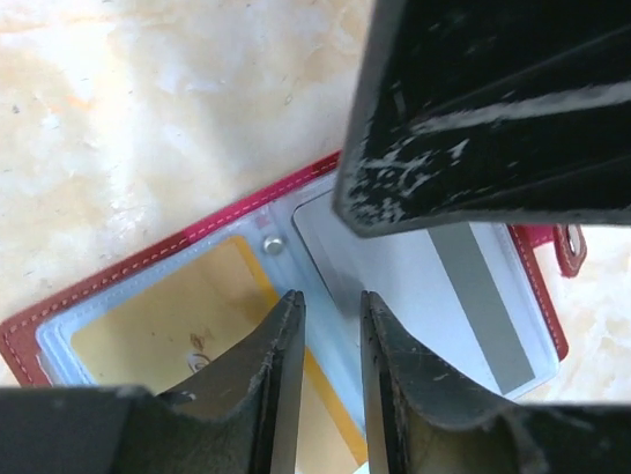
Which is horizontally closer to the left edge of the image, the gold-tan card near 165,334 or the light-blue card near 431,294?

the gold-tan card

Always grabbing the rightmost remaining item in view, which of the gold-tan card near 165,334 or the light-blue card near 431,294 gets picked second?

the gold-tan card

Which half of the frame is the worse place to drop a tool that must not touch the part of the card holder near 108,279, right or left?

left

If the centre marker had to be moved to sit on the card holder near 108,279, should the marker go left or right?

left

